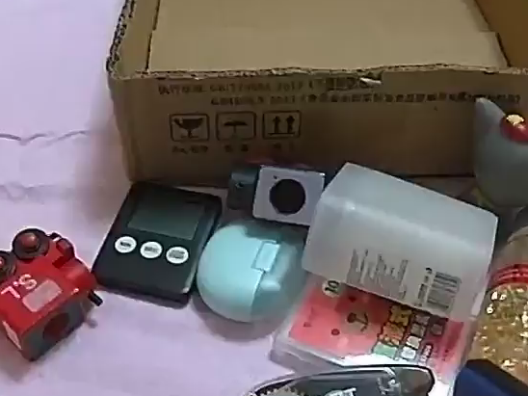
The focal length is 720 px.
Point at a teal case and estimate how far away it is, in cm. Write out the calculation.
Pixel: (251, 277)
Edge pixels: (202, 257), (304, 283)
Size in pixels = √((304 − 202)² + (283 − 257)²) = 105 px
True size ≈ 5.1 cm
Depth = focal length × true size ÷ size in pixels = 720 × 5.1 ÷ 105 = 35.0 cm
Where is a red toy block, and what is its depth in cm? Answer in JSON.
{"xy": [35, 302], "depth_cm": 32.0}
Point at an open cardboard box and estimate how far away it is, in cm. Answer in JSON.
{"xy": [341, 102], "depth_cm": 36.2}
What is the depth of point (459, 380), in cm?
13.5
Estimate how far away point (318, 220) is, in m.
0.322
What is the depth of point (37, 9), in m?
0.539
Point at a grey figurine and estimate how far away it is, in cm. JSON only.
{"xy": [512, 150], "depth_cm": 33.3}
